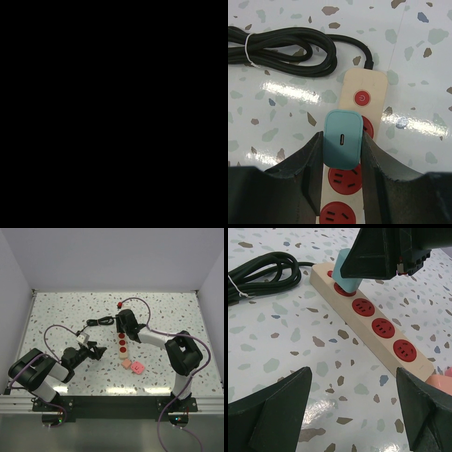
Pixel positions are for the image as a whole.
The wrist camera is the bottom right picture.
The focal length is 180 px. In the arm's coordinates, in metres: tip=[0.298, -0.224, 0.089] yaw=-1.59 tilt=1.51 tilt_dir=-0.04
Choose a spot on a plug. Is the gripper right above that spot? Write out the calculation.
Plug: at (350, 285)
Going straight down, the gripper lands at: (333, 404)
Gap right in the picture ≈ -0.003 m
Gap up in the picture ≈ 0.147 m
Picture right, in the arm's axes = (cos(yaw), sin(yaw)) = (cos(-1.59), sin(-1.59)) = (-0.019, -1.000)
Picture up, in the arm's axes = (-sin(yaw), cos(yaw)) = (1.000, -0.019)
Move = gap right × picture right + gap up × picture up = -0.003 × (-0.019, -1.000) + 0.147 × (1.000, -0.019) = (0.147, 0.000) m
New position = tip + move = (0.298, -0.224) + (0.147, 0.000) = (0.445, -0.224) m
Distance to move = √(0.147² + 0.000²) = 0.147 m
Lined up (within 0.02 m)? 0.147 ≥ 0.02, so no
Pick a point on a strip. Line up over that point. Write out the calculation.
Strip: at (375, 324)
Going straight down, the gripper lands at: (333, 404)
Gap right in the picture ≈ 0.045 m
Gap up in the picture ≈ 0.112 m
Picture right, in the arm's axes = (cos(yaw), sin(yaw)) = (cos(-1.59), sin(-1.59)) = (-0.019, -1.000)
Picture up, in the arm's axes = (-sin(yaw), cos(yaw)) = (1.000, -0.019)
Move = gap right × picture right + gap up × picture up = 0.045 × (-0.019, -1.000) + 0.112 × (1.000, -0.019) = (0.111, -0.047) m
New position = tip + move = (0.298, -0.224) + (0.111, -0.047) = (0.409, -0.271) m
Distance to move = √(0.111² + (-0.047)²) = 0.121 m
Lined up before the move (within 0.02 m)? 0.121 ≥ 0.02, so no
